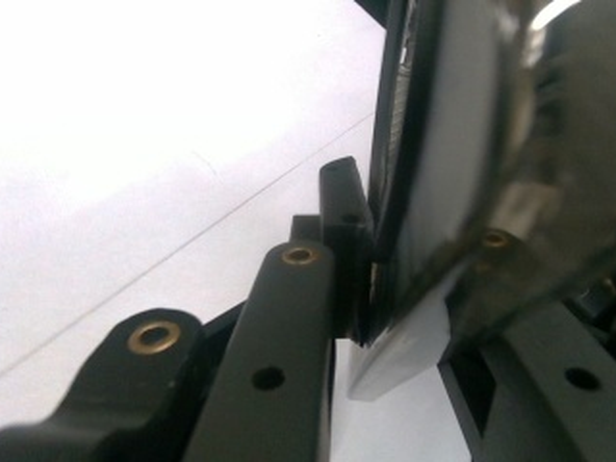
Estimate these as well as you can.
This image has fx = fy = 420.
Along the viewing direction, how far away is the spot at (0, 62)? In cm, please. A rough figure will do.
24 centimetres.
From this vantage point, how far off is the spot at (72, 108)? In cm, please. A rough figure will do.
25 centimetres.
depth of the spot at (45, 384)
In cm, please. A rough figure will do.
17 centimetres.
